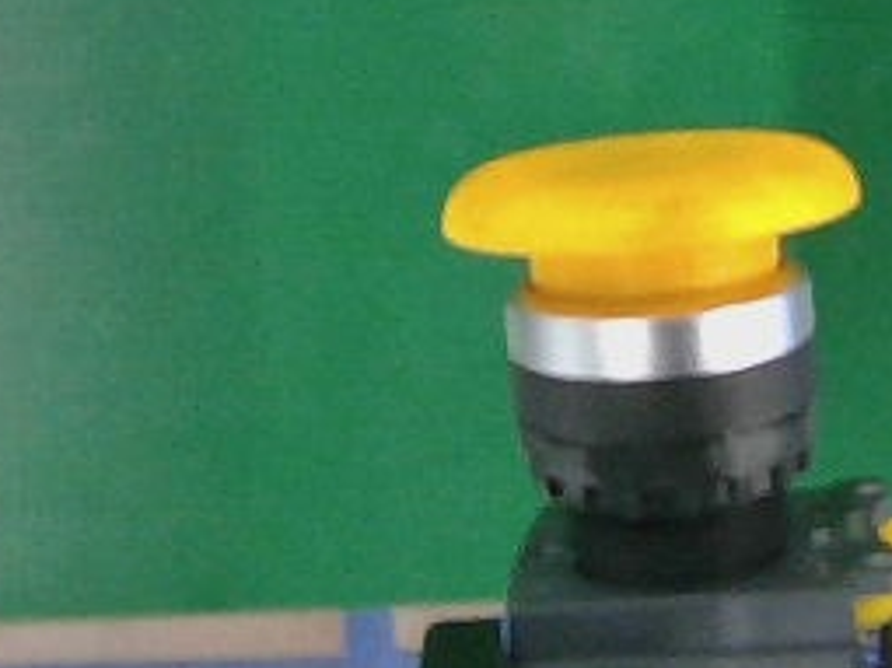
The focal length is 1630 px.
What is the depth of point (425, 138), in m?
0.234
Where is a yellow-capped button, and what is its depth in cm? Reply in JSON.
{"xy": [652, 222], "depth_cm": 14.9}
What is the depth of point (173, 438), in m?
0.236
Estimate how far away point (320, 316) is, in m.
0.236
